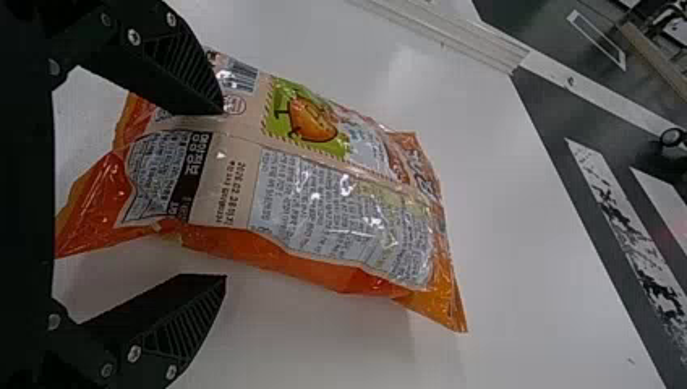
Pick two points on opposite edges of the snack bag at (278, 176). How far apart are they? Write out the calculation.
Real size ≈ 11.6 cm
Opposite edges: (262, 268), (296, 84)
Apparent size = √((296 − 262)² + (268 − 84)²) = 187 px
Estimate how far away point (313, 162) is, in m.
0.194
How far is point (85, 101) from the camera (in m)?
0.227
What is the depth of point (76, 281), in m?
0.172
